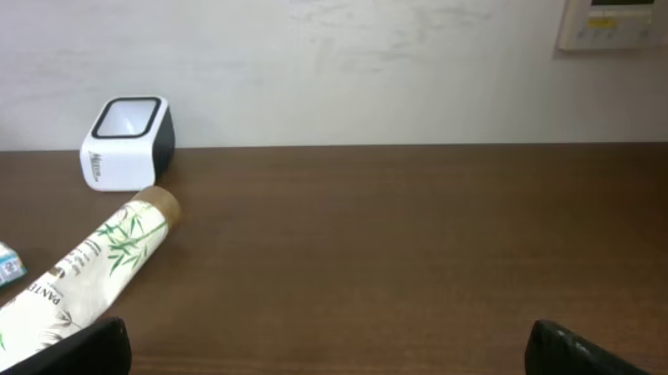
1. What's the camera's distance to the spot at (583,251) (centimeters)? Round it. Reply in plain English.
The spot at (583,251) appears at a camera distance of 40 centimeters.
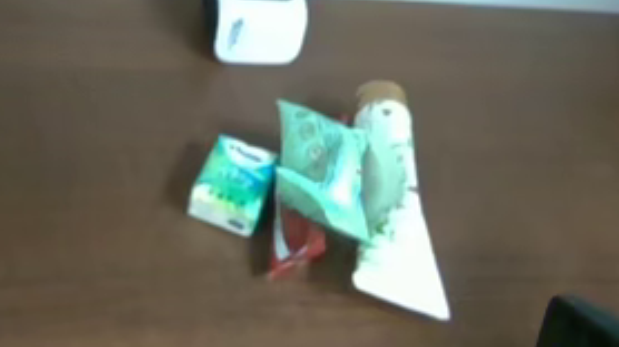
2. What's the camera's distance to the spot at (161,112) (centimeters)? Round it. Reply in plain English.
The spot at (161,112) appears at a camera distance of 63 centimeters.
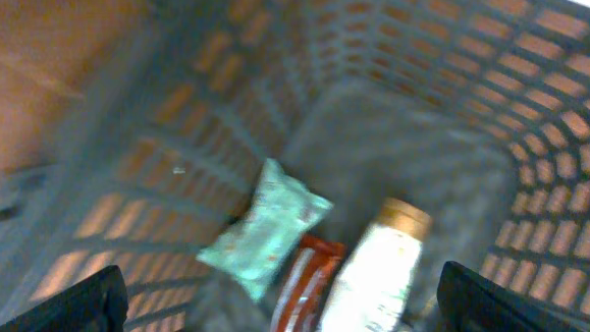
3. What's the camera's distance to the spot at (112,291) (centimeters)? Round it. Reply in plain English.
The spot at (112,291) appears at a camera distance of 9 centimeters.
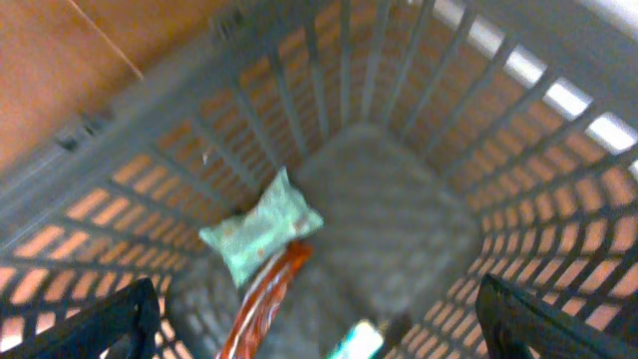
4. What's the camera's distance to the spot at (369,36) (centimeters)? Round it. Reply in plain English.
The spot at (369,36) appears at a camera distance of 29 centimeters.
